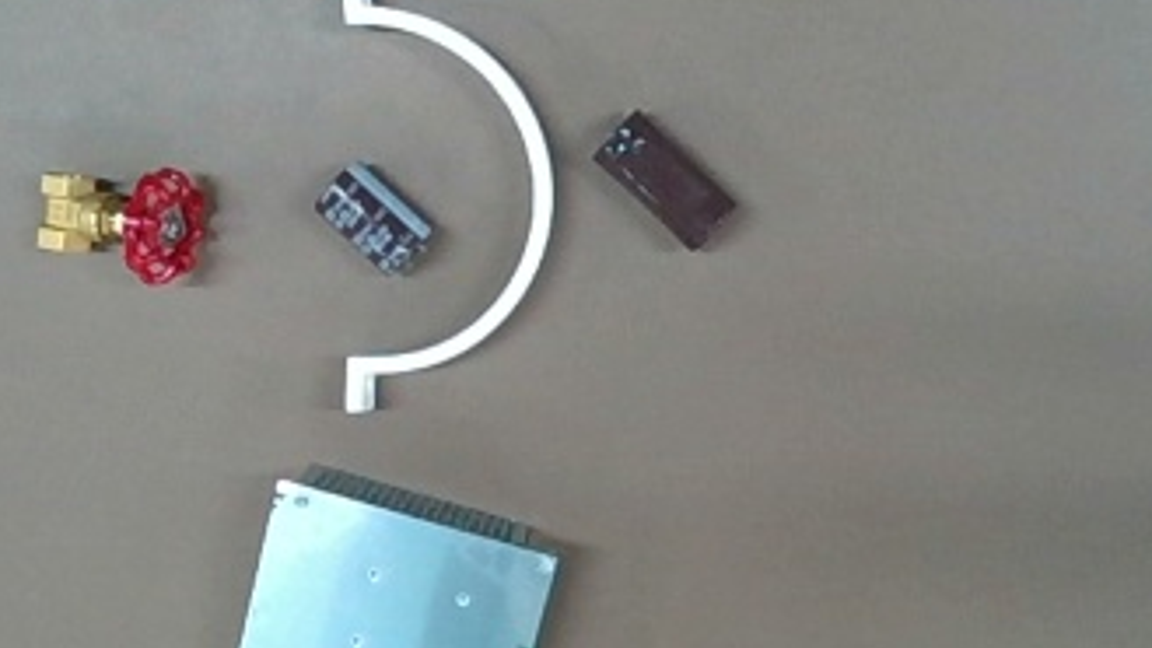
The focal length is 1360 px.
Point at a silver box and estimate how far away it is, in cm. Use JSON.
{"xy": [393, 600], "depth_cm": 61.6}
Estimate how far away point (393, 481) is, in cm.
64.6
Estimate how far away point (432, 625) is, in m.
0.617
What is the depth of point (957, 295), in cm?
61.4
